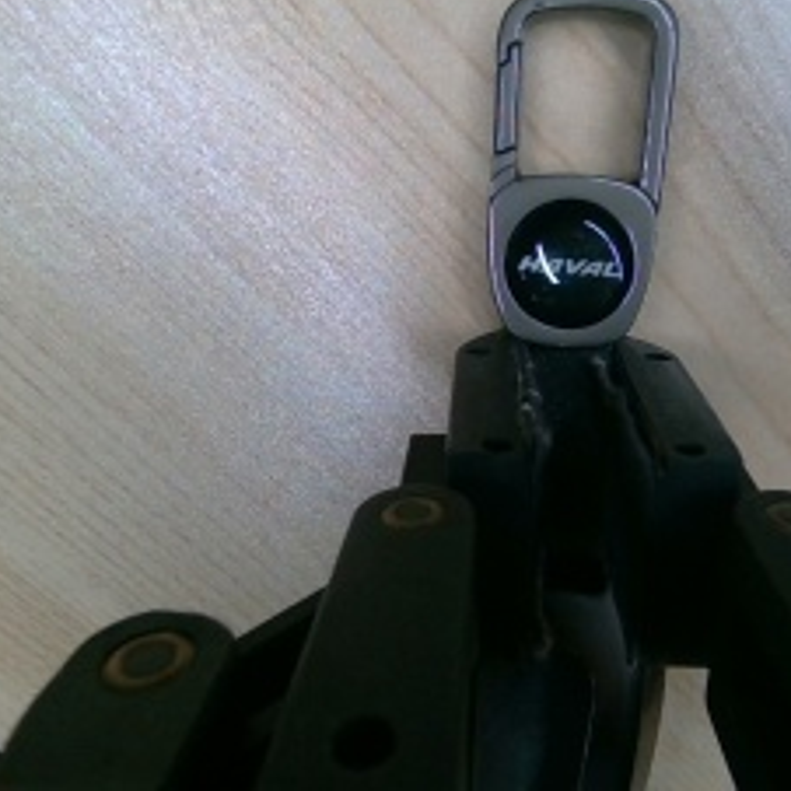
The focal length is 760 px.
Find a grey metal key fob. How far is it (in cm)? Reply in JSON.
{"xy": [572, 215], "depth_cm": 7.9}
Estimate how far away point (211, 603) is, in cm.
11.9
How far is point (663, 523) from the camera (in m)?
0.073
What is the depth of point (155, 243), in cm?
10.3
